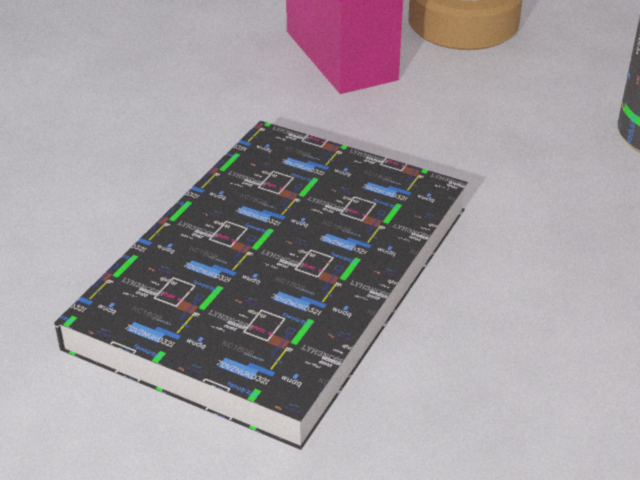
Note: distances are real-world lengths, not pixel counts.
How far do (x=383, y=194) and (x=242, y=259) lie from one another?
10.4cm

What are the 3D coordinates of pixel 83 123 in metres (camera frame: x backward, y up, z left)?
(-0.776, 0.083, 0.168)

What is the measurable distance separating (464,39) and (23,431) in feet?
1.524

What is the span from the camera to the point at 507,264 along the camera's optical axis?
2.163 feet

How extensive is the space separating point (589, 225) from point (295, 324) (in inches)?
8.50

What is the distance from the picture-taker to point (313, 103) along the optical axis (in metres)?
0.797

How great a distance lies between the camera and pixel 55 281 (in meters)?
0.647

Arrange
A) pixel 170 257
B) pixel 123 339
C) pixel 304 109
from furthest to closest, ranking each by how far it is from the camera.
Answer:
1. pixel 304 109
2. pixel 170 257
3. pixel 123 339

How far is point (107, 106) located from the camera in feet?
2.603

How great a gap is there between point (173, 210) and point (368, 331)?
0.490 ft

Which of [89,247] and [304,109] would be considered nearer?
[89,247]

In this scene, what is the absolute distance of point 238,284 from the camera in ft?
2.007

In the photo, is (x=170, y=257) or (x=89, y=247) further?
(x=89, y=247)

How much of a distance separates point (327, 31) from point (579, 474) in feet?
1.279

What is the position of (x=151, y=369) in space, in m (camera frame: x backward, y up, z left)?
(-0.575, -0.068, 0.089)

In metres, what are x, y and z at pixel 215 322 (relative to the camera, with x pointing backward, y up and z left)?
(-0.588, -0.044, 0.056)

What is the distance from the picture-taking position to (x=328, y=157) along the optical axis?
706mm

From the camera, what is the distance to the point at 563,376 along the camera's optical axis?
0.589m

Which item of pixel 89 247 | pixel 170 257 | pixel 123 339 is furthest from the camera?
pixel 89 247

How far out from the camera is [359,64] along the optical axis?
0.796m

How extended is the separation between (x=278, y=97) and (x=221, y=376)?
302 mm

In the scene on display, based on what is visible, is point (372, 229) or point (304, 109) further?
point (304, 109)

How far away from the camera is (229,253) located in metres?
0.632
